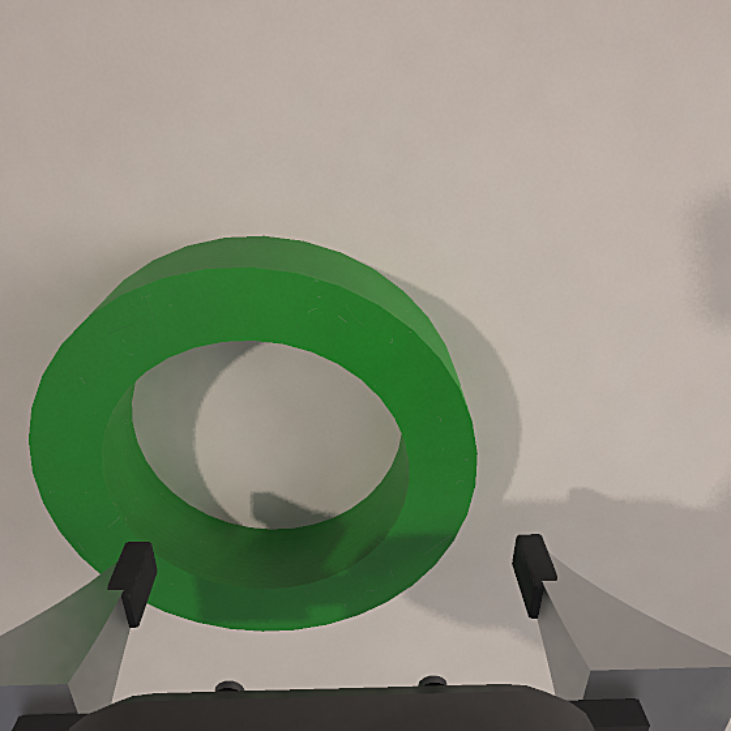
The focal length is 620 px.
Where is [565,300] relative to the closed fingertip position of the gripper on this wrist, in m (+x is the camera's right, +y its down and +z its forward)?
(0.059, -0.063, 0.007)

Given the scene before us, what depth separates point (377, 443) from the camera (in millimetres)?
181

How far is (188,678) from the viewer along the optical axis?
8.89 inches

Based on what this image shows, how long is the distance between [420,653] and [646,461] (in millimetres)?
104

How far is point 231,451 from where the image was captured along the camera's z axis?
0.594 ft

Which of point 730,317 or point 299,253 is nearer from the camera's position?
point 299,253

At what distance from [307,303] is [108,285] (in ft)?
0.187

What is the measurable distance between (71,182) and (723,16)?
14.9cm

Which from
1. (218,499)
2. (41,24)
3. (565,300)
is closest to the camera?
(41,24)

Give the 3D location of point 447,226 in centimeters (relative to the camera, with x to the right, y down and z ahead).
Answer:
(2.0, -3.4, 15.2)

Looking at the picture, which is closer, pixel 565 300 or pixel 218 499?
pixel 565 300

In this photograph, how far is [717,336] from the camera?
167 mm

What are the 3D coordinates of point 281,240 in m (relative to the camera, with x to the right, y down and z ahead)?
(-0.020, -0.030, 0.150)

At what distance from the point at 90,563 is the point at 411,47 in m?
0.151

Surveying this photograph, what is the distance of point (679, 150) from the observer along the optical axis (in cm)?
14.5

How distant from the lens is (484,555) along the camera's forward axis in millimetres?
202

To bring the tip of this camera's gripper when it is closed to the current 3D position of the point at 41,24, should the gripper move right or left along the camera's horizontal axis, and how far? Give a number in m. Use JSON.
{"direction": "left", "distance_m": 0.061}

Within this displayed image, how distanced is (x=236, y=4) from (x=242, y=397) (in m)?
0.095

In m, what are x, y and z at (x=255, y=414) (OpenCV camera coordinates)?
(-0.031, 0.014, 0.175)

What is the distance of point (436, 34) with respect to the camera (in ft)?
0.437

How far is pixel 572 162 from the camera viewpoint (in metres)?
0.146

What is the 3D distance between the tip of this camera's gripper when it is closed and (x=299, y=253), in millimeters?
73

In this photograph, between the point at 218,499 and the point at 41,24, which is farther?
the point at 218,499

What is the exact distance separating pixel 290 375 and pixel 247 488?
41mm

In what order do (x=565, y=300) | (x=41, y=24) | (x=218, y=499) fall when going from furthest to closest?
(x=218, y=499) > (x=565, y=300) > (x=41, y=24)

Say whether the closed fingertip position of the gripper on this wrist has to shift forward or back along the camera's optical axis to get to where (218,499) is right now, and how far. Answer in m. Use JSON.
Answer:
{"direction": "forward", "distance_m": 0.034}

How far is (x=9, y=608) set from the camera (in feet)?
0.682
